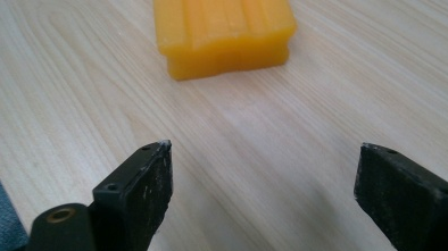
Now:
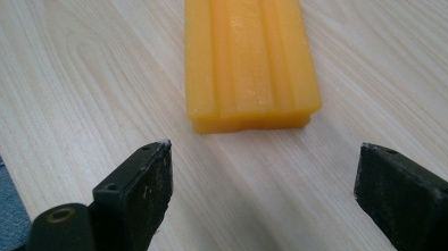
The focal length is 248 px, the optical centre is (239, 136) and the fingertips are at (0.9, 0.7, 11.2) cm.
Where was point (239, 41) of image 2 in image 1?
out of view
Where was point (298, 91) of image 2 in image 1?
[268, 6]
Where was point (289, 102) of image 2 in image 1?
[261, 22]
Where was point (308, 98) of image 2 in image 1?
[280, 15]
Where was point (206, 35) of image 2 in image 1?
out of view
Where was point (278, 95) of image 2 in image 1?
[248, 14]
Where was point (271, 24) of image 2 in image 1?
out of view
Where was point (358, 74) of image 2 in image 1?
[335, 13]
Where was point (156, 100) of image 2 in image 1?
[131, 55]
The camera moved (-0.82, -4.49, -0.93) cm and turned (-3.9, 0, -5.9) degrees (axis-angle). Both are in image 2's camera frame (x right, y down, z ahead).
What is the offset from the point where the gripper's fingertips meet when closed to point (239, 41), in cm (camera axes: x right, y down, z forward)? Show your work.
Match in image 1: out of view, so can't triangulate
Estimated depth ≈ 14.1 cm
Right of the camera = (x − centre x) × depth ÷ focal length = (239 − 239) × 14.1 ÷ 248 = 0.0 cm
Down from the camera = (y − centre y) × depth ÷ focal length = (41 − 136) × 14.1 ÷ 248 = -5.4 cm
Offset = (right, down, depth) − fingertips = (0.0, -5.4, 14.1) − (0.9, 0.7, 11.2) = (-0.9, -6.1, 2.9) cm
Between the fingers? no
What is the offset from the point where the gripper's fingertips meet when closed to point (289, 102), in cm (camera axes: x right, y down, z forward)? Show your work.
Match in image 1: (261, 22)
Lens distortion: small
With the camera's turn undone = (261, 22) rotated by (3.9, 0, 5.9) degrees = (275, 4)
Disparity in y = 4 − 102 = -98 px
Pixels from centre = 4 − 136 = -132 px
Depth = (focal length × move down − pixels from centre × move ahead) ÷ disparity = (248 × (-4.49) − (-132) × (-0.93)) ÷ (-98) = (-1113.52 − 122.76) ÷ (-98) = -1236.28 ÷ (-98) = 12.6 cm
Right of the camera = (x − centre x) × depth ÷ focal length = (289 − 239) × 12.6 ÷ 248 = 2.5 cm
Down from the camera = (y − centre y) × depth ÷ focal length = (102 − 136) × 12.6 ÷ 248 = -1.7 cm
Offset = (right, down, depth) − fingertips = (2.5, -1.7, 12.6) − (0.9, 0.7, 11.2) = (1.6, -2.4, 1.4) cm
Between the fingers? no
